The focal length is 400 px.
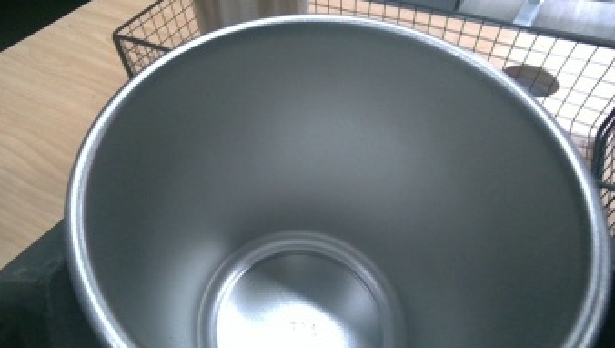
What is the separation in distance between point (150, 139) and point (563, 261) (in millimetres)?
81

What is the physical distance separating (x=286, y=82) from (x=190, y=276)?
0.055 meters

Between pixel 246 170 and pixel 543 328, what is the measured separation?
7.2 centimetres

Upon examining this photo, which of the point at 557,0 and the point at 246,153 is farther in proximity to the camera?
the point at 557,0

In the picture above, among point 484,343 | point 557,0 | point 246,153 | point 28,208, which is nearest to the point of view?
point 484,343

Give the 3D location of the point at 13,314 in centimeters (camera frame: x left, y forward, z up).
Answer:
(4.6, 5.8, -2.2)

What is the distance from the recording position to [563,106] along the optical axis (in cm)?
36.0

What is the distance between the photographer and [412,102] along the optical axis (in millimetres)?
96

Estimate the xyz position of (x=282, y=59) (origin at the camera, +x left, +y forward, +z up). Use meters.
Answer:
(0.006, 0.093, 0.027)

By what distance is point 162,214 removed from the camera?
0.089 meters

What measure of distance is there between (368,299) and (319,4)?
0.451 metres

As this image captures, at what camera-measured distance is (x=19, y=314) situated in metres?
0.058

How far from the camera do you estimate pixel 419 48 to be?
90 millimetres

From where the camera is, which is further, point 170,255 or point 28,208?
point 28,208

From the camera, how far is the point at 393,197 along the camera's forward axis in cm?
10.7

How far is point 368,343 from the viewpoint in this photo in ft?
0.357

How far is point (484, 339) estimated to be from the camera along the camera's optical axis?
3.23 inches

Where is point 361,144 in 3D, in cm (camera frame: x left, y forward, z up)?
(-1.4, 10.4, 0.7)

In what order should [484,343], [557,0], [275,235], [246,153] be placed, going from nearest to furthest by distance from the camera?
[484,343] < [246,153] < [275,235] < [557,0]

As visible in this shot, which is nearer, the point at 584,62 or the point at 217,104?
the point at 217,104

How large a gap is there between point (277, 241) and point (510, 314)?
68 millimetres

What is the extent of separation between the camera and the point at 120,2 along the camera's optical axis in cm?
53.1

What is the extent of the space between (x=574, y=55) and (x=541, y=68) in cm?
4.6
